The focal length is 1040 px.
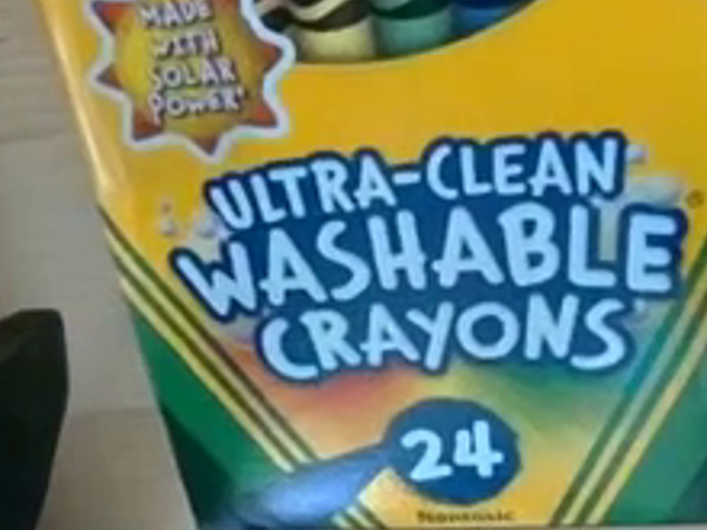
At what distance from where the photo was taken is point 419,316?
0.115 m

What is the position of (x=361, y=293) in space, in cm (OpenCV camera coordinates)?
(0.1, 0.3, 11.5)

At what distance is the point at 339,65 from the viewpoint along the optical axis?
4.04 inches

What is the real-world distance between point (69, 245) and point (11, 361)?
64 mm

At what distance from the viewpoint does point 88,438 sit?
0.562 feet

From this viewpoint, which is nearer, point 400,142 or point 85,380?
point 400,142

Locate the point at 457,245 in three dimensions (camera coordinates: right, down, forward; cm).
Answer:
(1.1, -0.2, 11.0)

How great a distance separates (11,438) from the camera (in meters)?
0.091

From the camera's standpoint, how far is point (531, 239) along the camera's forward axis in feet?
0.357

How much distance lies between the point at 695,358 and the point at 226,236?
0.172ft

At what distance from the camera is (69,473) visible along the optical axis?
0.176 meters

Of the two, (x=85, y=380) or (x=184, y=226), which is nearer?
(x=184, y=226)

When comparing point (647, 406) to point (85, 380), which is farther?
point (85, 380)

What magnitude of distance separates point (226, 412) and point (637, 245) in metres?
0.052

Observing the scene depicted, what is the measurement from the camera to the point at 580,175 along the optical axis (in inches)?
4.12

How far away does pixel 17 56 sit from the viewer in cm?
13.9

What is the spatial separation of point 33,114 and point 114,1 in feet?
0.147

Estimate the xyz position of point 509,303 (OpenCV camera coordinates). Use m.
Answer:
(0.017, 0.004, 0.113)

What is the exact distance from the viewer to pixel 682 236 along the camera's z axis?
10.6 cm

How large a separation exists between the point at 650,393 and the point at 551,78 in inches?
1.51
